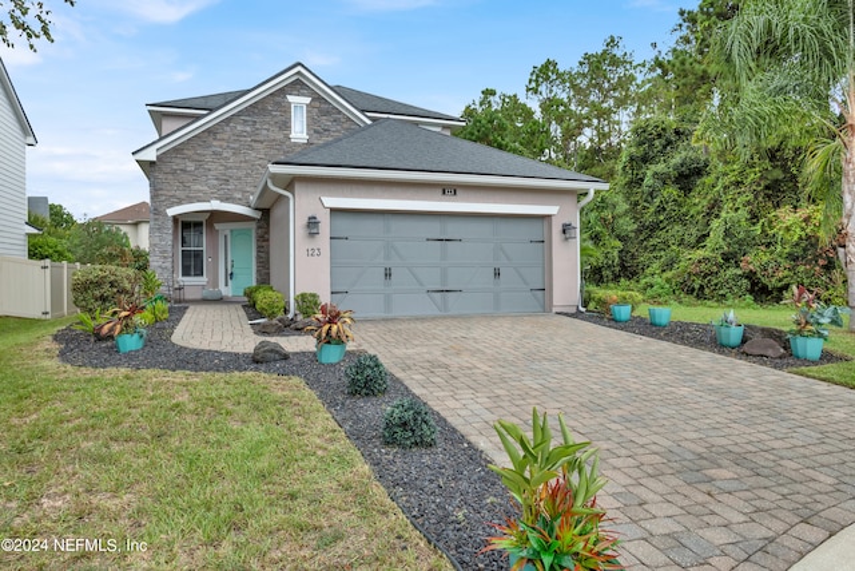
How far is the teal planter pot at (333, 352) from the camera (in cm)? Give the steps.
Opposite edges: (316, 353), (345, 353)
Physical size: about 37.3 cm
Apparent size = 345 - 316 = 29 px
Focal length: about 510 px
Depth = focal length * physical size / apparent size = 510 * 37.3 / 29 = 656.0 cm
